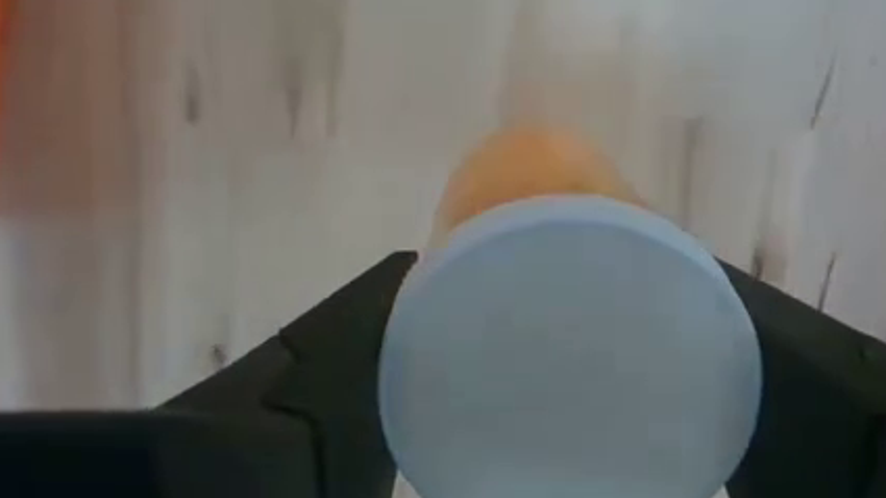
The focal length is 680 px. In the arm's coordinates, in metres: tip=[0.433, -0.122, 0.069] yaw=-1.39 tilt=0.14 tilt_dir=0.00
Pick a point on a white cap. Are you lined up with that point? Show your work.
White cap: at (572, 353)
Spot straight below the gripper: (548, 275)
Gap right in the picture ~ -0.001 m
Gap up in the picture ~ 0.005 m (measured parallel to the ground, though from here the point appears below the landing spot)
Picture right, in the arm's axes = (cos(yaw), sin(yaw)) = (cos(-1.39), sin(-1.39)) = (0.180, -0.984)
Picture up, in the arm's axes = (-sin(yaw), cos(yaw)) = (0.984, 0.180)
Move = gap right * picture right + gap up * picture up = -0.001 * (0.180, -0.984) + 0.005 * (0.984, 0.180) = (0.005, 0.002) m
New position = tip + move = (0.433, -0.122) + (0.005, 0.002) = (0.438, -0.120) m
Distance to move = sqrt(0.005**2 + 0.002**2) = 0.005 m
Lined up (within 0.02 m)? 0.005 < 0.02, so yes
